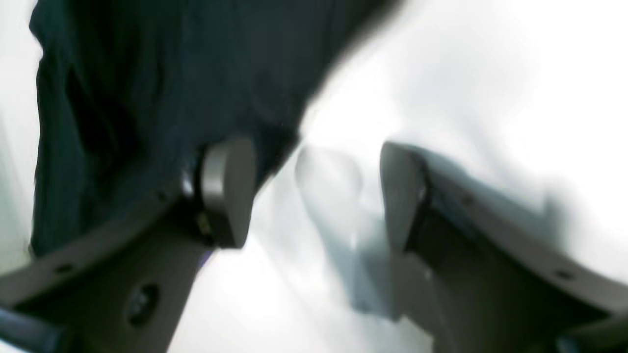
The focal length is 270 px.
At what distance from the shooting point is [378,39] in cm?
10.8

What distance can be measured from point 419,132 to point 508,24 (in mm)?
43

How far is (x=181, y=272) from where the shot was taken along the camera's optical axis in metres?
0.076

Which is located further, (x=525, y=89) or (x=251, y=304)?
(x=251, y=304)

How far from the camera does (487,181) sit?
0.323 ft

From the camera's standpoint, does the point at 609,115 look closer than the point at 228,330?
Yes

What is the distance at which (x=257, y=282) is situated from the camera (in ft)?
0.584

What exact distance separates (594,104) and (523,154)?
0.88 inches

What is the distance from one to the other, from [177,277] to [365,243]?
0.084 m

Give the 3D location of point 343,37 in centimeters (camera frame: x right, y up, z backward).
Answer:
(1.2, 5.8, -11.2)

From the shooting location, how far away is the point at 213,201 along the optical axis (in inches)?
3.11

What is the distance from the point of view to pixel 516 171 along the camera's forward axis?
0.307 feet

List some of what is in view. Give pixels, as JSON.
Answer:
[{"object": "shirt", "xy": [162, 73]}]

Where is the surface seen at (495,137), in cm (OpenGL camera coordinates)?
(6.4, 1.4, -9.4)

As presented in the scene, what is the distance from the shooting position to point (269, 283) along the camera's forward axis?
173 mm

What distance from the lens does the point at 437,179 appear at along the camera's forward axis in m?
0.080

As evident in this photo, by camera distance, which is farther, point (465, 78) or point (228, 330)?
point (228, 330)

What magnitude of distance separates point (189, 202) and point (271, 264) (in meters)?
0.101
